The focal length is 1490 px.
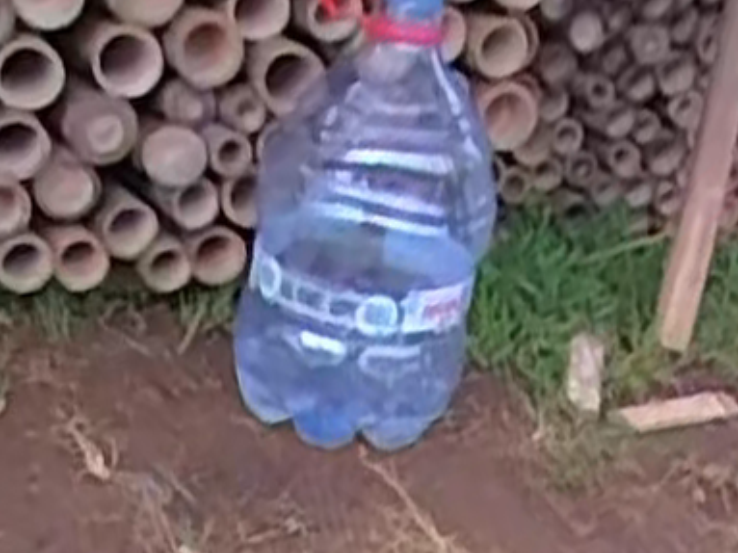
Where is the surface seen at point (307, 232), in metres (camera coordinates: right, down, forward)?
(-0.069, -0.049, 1.652)

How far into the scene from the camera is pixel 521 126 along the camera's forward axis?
2.028 metres

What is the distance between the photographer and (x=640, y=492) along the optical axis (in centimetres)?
165.1

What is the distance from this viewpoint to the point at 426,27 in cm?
163.8

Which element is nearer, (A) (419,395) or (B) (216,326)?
(A) (419,395)

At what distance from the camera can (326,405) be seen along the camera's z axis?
171.3cm

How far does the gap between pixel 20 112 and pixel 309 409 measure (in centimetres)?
47.4

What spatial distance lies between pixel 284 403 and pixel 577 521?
356 mm

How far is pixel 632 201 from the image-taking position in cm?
235.8

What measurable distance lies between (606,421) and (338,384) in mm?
339

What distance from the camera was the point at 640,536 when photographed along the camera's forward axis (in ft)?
5.148

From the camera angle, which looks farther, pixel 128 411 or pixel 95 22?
pixel 95 22

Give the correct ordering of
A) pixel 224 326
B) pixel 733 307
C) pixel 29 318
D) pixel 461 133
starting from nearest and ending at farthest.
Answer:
1. pixel 461 133
2. pixel 29 318
3. pixel 224 326
4. pixel 733 307

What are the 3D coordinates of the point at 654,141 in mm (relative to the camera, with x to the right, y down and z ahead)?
(453, -214, 2394)

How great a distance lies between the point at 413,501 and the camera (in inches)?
60.28

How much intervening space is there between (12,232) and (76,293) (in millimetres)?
113

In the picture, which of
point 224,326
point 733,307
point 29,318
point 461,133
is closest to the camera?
point 461,133

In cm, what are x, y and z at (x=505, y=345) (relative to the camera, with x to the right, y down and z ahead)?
(17.4, 8.9, 190.2)

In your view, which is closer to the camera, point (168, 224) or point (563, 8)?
point (168, 224)

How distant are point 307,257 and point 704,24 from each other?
3.222 ft

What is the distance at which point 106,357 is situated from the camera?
1.705m

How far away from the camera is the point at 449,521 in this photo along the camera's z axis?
1.520m

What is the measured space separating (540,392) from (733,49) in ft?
2.142
